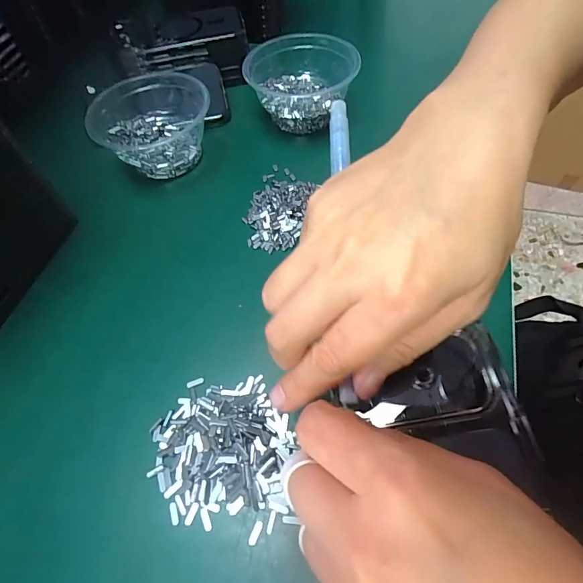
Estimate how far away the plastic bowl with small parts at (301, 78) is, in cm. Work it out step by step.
Edge pixels: (241, 69), (360, 69)
Real size ≈ 12.4 cm
Size in pixels = 360 − 241 = 119 px
Focal length ≈ 390 px
Depth = focal length × real size / size in pixels = 390 × 12.4 / 119 = 40.6 cm
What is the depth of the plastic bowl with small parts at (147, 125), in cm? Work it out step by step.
Edge pixels: (84, 125), (204, 125)
Real size ≈ 11.8 cm
Size in pixels = 204 − 84 = 120 px
Depth = focal length × real size / size in pixels = 390 × 11.8 / 120 = 38.4 cm
